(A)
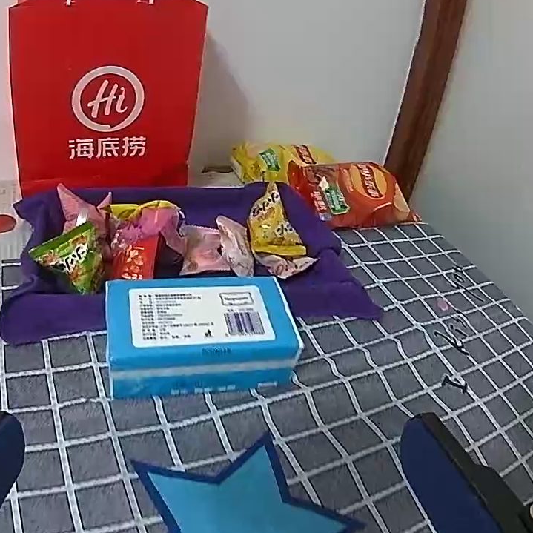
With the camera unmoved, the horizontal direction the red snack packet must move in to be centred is right.
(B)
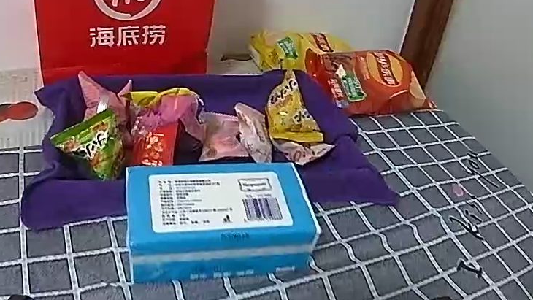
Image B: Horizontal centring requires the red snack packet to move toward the right.
